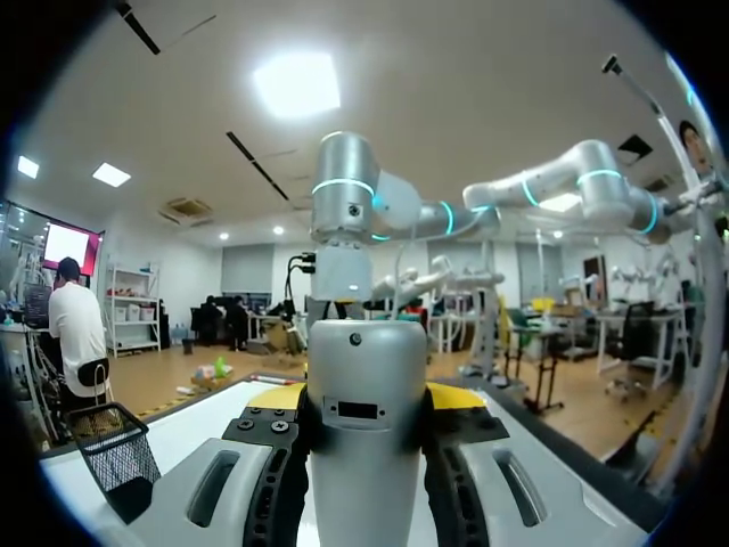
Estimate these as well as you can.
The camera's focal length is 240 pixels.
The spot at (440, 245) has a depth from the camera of 194.8 inches.
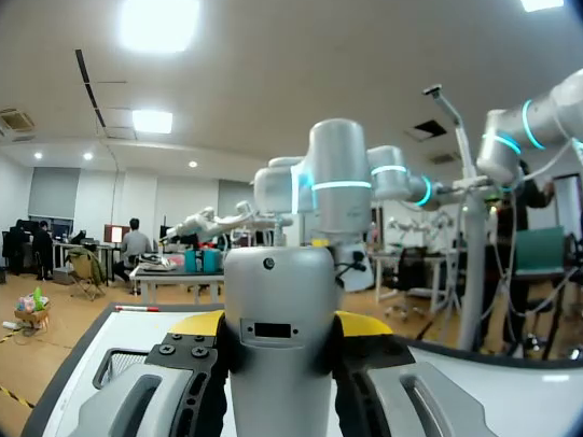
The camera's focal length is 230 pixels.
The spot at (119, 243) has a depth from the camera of 140.4 inches.
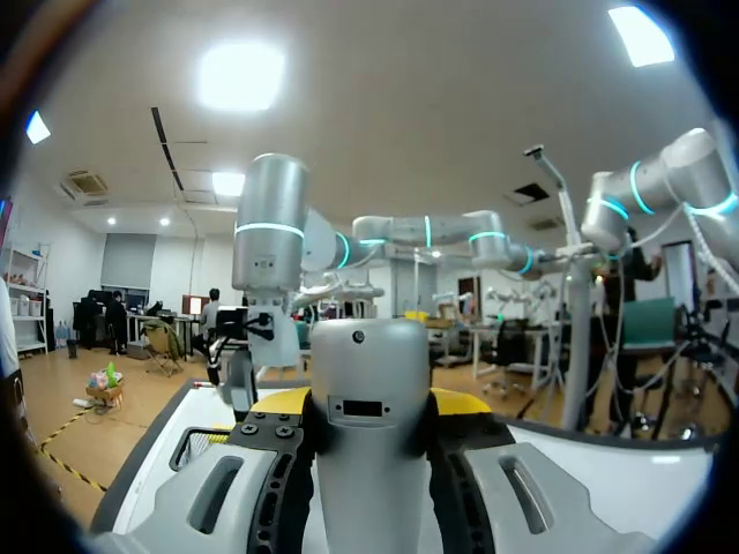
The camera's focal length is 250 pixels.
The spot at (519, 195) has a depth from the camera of 113.7 inches.
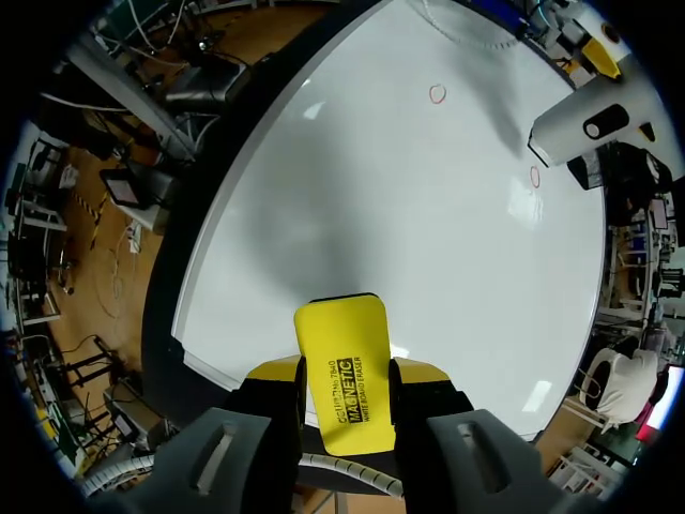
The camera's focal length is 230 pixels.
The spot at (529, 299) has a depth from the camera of 7.7 inches.
